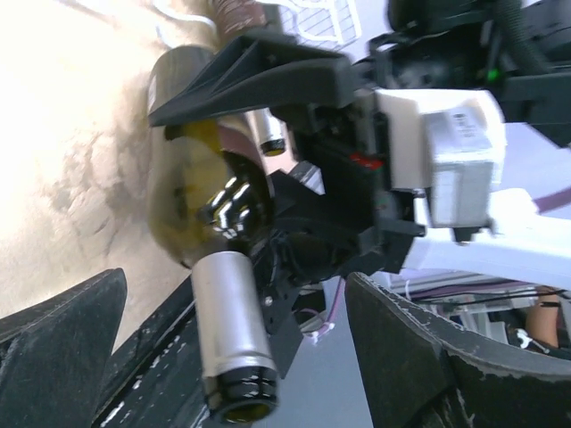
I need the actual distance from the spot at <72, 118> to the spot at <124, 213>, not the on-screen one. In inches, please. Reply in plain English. The spot at <72, 118> and the spot at <124, 213> sit about 3.1 inches from each other.
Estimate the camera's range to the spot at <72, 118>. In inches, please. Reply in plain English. In this image, the depth of the spot at <72, 118> is roughly 10.5 inches.
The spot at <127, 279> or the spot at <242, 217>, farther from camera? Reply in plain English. Depth comparison of the spot at <127, 279> and the spot at <242, 217>: the farther is the spot at <127, 279>.
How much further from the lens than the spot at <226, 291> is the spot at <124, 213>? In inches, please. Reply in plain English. The spot at <124, 213> sits deeper in the scene than the spot at <226, 291>, by 4.8 inches.
